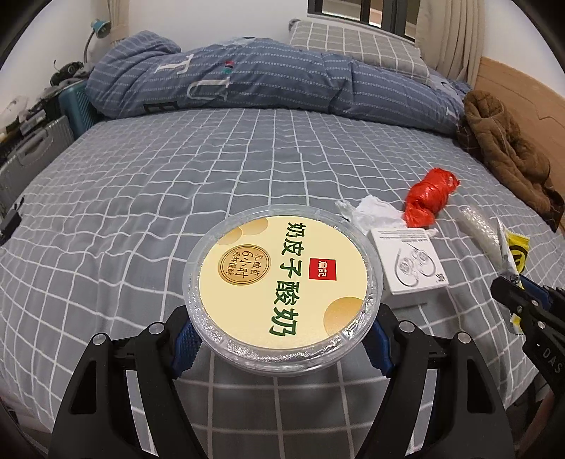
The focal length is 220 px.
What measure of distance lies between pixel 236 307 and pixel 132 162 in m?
0.44

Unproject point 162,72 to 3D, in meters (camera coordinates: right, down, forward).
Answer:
(-0.419, -0.567, 0.531)

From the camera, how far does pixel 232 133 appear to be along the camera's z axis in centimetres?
46.1

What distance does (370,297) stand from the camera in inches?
3.18

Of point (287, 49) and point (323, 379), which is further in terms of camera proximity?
point (287, 49)

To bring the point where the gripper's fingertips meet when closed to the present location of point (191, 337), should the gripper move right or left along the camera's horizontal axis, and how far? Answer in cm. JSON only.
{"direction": "left", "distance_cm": 3.8}

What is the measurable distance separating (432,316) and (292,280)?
0.18 meters

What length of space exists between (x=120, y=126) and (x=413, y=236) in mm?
905

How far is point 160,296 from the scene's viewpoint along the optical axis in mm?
168

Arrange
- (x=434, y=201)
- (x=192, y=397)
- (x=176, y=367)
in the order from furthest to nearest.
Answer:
(x=434, y=201) > (x=192, y=397) > (x=176, y=367)

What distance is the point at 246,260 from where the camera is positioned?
0.309 feet

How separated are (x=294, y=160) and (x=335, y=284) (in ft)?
1.05

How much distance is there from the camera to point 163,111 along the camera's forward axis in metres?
0.63

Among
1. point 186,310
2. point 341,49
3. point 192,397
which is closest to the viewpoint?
point 186,310

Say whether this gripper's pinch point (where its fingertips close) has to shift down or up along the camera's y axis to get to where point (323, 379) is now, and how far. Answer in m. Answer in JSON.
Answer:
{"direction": "down", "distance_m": 0.076}

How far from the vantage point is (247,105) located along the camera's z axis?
2.036 ft

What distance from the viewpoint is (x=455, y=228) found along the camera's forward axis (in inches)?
10.45

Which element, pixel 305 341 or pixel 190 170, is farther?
pixel 190 170

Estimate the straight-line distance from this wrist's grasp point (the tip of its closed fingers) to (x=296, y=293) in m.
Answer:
0.05

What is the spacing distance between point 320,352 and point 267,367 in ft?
0.06

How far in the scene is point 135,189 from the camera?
0.28 metres

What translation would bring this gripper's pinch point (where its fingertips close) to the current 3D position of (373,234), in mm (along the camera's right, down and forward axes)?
(87, -33, 59)

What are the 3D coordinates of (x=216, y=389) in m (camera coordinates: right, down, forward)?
(-0.047, 0.117, 0.124)

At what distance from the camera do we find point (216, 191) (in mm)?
284

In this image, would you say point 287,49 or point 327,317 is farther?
point 287,49

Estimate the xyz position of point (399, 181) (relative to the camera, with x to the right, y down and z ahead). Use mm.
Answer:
(219, -92, 349)

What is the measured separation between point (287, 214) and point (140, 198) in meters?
0.25
